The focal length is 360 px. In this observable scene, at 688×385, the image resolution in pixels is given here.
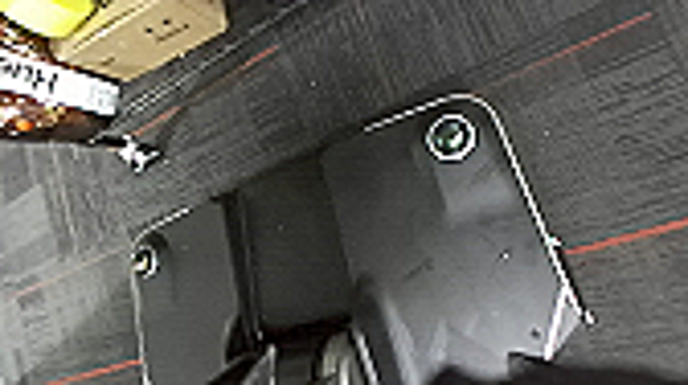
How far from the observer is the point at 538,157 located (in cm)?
64.7

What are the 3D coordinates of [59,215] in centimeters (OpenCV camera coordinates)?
(-92.9, 6.5, 120.1)

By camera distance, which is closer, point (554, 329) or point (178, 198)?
point (554, 329)

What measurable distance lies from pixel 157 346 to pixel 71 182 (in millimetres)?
862

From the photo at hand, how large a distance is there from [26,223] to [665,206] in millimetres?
1793

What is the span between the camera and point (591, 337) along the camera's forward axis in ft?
2.030

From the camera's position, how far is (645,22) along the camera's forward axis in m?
0.586

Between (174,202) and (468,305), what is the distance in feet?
2.739

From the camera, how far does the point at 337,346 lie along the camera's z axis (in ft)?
1.398

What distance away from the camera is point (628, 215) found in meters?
0.596

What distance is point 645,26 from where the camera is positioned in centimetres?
58.6

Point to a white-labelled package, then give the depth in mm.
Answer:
(51, 88), 654 mm

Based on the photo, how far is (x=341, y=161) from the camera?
49.9 centimetres

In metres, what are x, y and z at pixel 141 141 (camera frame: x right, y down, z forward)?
(-0.564, -0.159, 1.043)

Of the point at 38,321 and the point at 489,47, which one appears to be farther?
the point at 38,321

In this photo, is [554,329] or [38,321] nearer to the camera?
[554,329]

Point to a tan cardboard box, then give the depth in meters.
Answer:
(145, 34), 0.604 meters

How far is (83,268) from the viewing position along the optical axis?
1.136m

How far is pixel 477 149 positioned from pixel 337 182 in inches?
7.25
